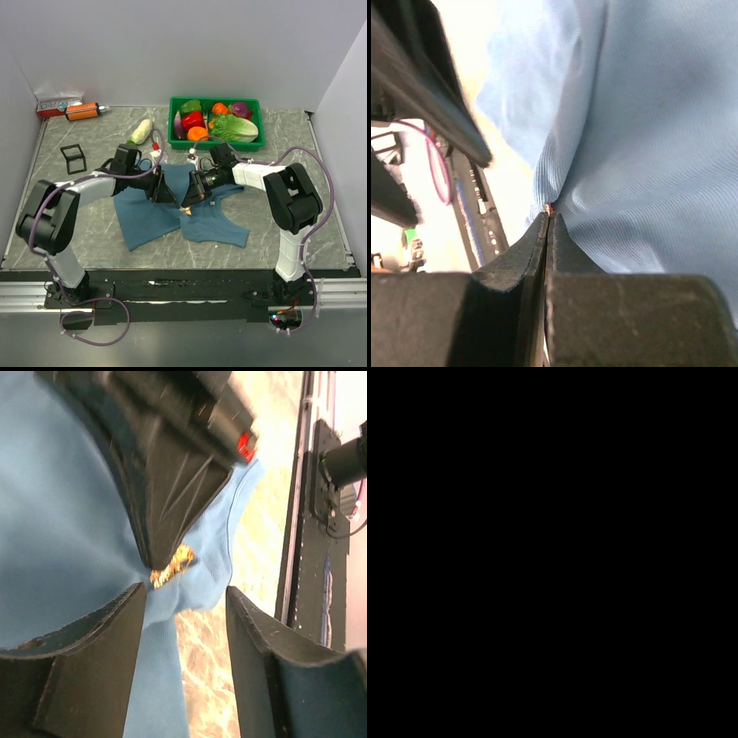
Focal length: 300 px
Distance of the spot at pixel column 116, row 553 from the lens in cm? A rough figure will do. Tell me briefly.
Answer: Roughly 24 centimetres.
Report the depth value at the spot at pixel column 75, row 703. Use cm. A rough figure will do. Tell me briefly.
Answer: Roughly 7 centimetres.
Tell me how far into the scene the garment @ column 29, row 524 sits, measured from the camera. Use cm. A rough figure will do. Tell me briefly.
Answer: Looks like 21 centimetres.
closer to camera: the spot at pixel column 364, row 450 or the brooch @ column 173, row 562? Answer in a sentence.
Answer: It looks like the brooch @ column 173, row 562 is nearer.
